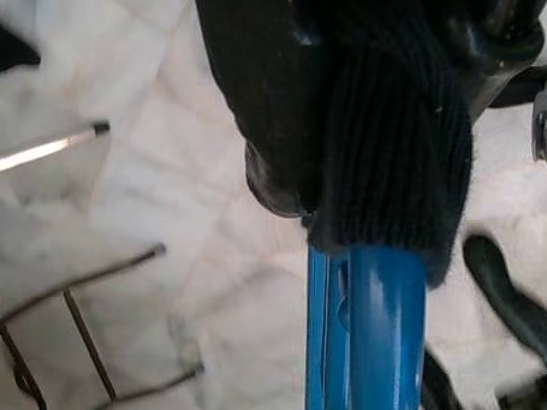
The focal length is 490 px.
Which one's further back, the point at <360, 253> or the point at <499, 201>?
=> the point at <499, 201>
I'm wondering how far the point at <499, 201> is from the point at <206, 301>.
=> 61.2 centimetres
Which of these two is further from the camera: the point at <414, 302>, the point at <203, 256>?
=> the point at <203, 256>
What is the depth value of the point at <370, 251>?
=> 6.3 centimetres
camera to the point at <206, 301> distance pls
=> 101.0 centimetres
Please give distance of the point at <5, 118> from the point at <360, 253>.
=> 103.8 centimetres
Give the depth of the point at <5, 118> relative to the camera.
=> 94.9 centimetres
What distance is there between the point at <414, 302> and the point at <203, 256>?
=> 95.6 centimetres
